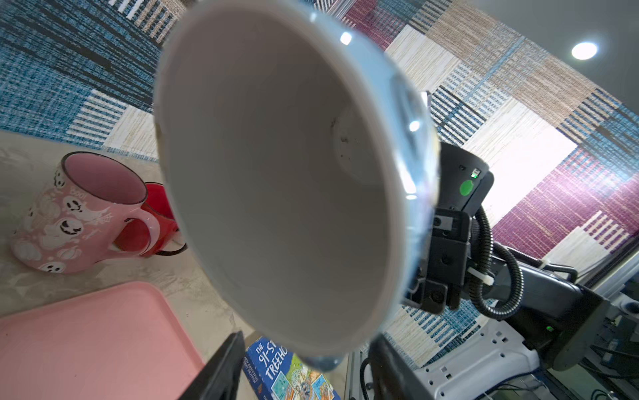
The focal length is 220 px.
Q: Someone behind the camera is looking at the book. Which way should they turn their head to see the mug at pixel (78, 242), left or right?
A: left
Q: In pixel coordinates where y counts downward from the top row, which of the book or the mug has the smaller y value?
A: the mug
Q: If the gripper needs to reach the mug, does it go right or left from the camera's viewpoint?
A: left
